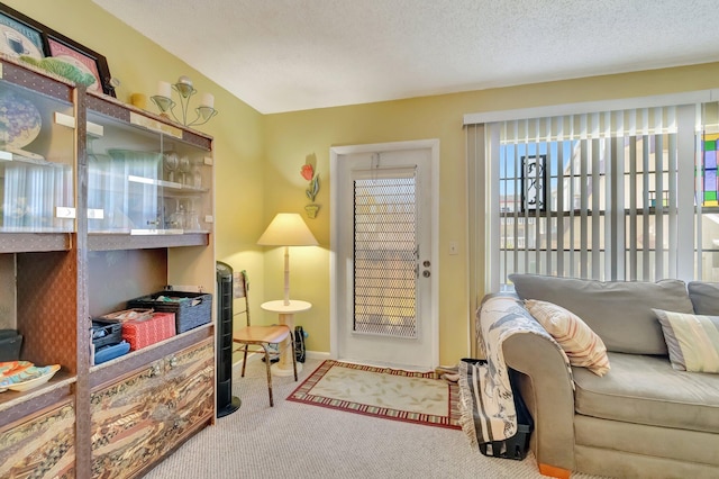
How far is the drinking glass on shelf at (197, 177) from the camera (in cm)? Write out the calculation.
Edge pixels: (197, 165), (197, 189)
Physical size ~ 14.7 cm
Size in the image = 189 - 165 = 24 px
Focal length ~ 320 px
Depth = focal length * physical size / size in the image = 320 * 14.7 / 24 = 196.0 cm
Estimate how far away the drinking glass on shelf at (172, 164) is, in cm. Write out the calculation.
Edge pixels: (171, 151), (171, 181)
Physical size ~ 18.1 cm
Size in the image = 181 - 151 = 30 px
Depth = focal length * physical size / size in the image = 320 * 18.1 / 30 = 193.1 cm
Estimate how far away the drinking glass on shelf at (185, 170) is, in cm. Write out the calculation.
Edge pixels: (185, 156), (185, 184)
Physical size ~ 17.7 cm
Size in the image = 184 - 156 = 28 px
Depth = focal length * physical size / size in the image = 320 * 17.7 / 28 = 202.3 cm
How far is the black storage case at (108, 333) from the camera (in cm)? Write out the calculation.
Edge pixels: (97, 317), (97, 349)
Physical size ~ 14.8 cm
Size in the image = 349 - 317 = 32 px
Depth = focal length * physical size / size in the image = 320 * 14.8 / 32 = 148.0 cm
